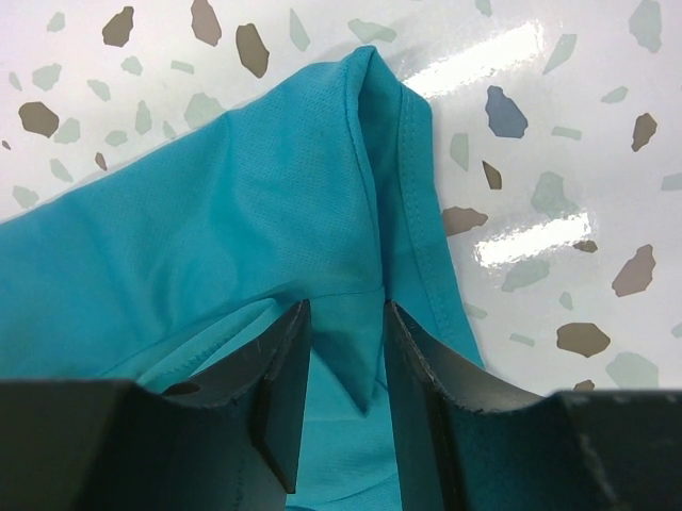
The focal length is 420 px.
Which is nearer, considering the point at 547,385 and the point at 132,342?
the point at 547,385

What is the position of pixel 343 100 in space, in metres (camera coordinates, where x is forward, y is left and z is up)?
(0.138, 0.002, 0.053)

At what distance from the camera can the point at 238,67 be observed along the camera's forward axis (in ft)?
0.56

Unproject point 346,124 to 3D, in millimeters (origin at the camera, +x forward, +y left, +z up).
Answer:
(140, 1, 46)

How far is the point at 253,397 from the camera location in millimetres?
68

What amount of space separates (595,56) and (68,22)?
0.21 m

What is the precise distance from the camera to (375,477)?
7.84 inches

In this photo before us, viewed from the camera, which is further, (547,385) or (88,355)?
(88,355)

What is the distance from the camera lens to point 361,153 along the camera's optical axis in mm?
145

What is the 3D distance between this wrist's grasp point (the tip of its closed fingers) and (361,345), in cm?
4.0

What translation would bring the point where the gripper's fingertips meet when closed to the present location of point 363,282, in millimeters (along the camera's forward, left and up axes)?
(22, -7, 10)

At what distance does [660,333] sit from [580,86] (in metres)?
0.10

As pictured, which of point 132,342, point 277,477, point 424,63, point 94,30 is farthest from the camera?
point 132,342

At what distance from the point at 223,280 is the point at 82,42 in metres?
0.12

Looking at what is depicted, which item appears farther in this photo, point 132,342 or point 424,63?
point 132,342

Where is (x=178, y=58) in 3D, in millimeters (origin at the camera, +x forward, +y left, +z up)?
(175, 72, 86)

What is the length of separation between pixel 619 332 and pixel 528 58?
0.12m

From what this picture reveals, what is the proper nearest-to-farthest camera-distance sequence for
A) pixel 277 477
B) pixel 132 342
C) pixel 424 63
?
pixel 277 477, pixel 424 63, pixel 132 342

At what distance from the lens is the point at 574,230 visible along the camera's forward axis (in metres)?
0.17

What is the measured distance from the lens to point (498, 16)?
149 mm

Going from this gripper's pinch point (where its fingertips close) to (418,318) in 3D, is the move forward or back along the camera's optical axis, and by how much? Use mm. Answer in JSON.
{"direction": "forward", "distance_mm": 33}

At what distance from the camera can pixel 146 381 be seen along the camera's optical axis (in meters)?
0.20

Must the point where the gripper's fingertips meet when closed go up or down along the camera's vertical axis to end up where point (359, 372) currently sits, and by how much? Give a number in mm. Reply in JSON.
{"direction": "down", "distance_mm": 31}

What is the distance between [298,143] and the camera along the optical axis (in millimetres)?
150

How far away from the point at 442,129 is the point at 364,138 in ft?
0.11

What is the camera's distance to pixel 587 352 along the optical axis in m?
0.18
